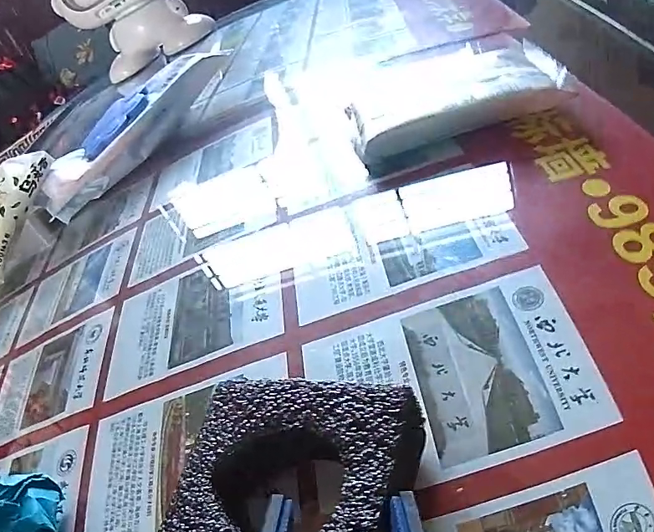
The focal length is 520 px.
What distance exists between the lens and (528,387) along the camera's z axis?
5.81 inches

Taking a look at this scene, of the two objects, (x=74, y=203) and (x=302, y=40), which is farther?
(x=302, y=40)

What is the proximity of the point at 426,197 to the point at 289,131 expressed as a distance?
149mm

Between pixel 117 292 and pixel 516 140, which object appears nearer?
pixel 516 140

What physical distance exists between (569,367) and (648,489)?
47 mm

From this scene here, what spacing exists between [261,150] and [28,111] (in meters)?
1.74

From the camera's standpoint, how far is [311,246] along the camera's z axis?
241 millimetres

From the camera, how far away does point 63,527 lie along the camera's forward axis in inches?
6.86

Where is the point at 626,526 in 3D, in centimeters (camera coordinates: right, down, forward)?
(8.0, 6.4, 10.5)

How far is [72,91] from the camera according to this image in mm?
1772

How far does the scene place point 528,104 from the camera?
0.25 m

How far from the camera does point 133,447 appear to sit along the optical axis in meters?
0.19

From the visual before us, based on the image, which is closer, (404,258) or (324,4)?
(404,258)

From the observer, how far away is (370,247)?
0.739 feet

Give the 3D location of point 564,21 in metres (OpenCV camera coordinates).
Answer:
(0.189, -0.214, 0.360)

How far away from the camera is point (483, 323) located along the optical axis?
6.77 inches

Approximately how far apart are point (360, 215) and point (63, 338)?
0.19m

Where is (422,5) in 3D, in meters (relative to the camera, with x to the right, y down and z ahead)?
(0.098, -0.288, 0.500)

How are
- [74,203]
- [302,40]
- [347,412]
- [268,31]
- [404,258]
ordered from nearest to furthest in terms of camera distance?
[347,412] → [404,258] → [74,203] → [302,40] → [268,31]

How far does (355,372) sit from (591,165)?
0.482 ft

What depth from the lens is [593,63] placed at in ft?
0.95

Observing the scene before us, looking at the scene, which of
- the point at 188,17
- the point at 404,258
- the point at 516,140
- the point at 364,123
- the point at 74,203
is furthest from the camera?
the point at 188,17

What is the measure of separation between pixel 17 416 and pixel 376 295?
212 millimetres
